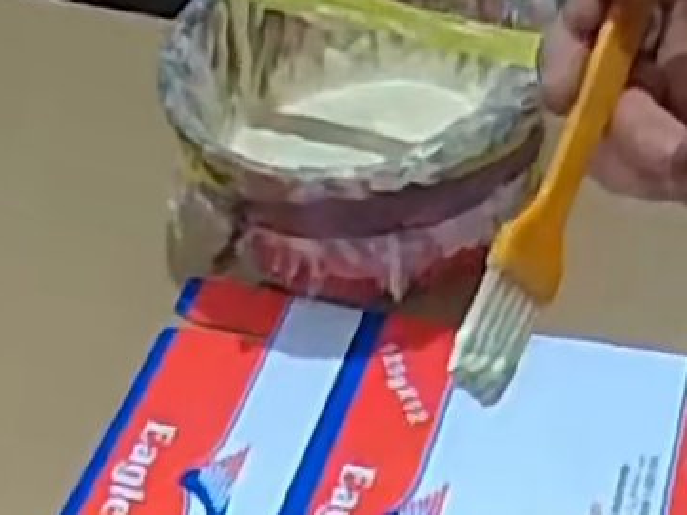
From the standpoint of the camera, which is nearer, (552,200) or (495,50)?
(552,200)

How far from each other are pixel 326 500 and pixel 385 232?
0.402ft

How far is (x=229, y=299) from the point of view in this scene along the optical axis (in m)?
0.633

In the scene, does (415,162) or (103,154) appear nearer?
(415,162)

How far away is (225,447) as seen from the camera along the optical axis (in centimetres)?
58.3

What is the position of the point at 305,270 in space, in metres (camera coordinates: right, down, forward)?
(-0.018, 0.006, 0.620)

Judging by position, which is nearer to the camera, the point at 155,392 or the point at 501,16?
the point at 155,392

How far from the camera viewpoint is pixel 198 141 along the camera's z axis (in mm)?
594

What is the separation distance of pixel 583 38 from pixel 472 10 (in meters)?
0.346

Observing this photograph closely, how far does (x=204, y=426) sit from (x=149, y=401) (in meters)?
0.030

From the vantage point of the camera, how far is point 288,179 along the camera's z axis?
56.7 centimetres

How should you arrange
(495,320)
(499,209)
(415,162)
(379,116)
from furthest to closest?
(379,116) → (499,209) → (415,162) → (495,320)

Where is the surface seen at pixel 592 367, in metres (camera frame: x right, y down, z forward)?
(0.106, 0.047, 0.574)

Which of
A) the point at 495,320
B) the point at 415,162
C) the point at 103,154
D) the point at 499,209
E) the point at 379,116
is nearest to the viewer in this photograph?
the point at 495,320

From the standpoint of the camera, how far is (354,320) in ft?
2.082

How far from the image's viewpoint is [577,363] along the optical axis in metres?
0.575

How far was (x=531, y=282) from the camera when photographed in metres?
0.328

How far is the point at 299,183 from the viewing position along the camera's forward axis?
568 mm

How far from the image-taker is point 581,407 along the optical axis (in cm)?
56.3

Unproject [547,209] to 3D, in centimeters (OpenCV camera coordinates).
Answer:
(4.9, -1.1, 32.5)

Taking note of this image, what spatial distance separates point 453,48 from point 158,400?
21.3 centimetres

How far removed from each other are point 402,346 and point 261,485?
0.094 m
